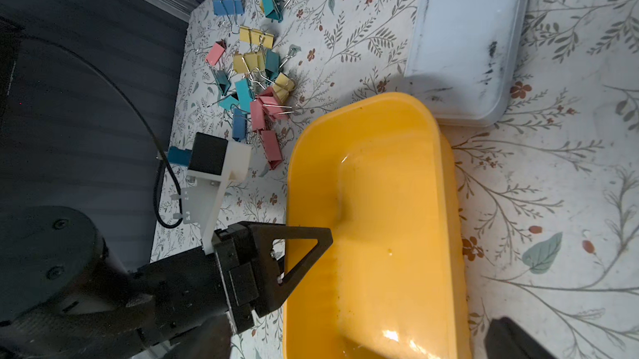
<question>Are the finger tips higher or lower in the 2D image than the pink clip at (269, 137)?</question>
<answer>The finger tips are lower in the 2D image.</answer>
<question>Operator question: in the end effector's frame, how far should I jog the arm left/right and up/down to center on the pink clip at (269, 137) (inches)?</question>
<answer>To line the gripper up with the pink clip at (269, 137) in its own frame, it should move 5.6in left and 2.3in down.</answer>
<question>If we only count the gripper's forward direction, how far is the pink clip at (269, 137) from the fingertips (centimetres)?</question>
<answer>The pink clip at (269, 137) lies ahead of the gripper tips, along the gripper axis, by 33.4cm.</answer>
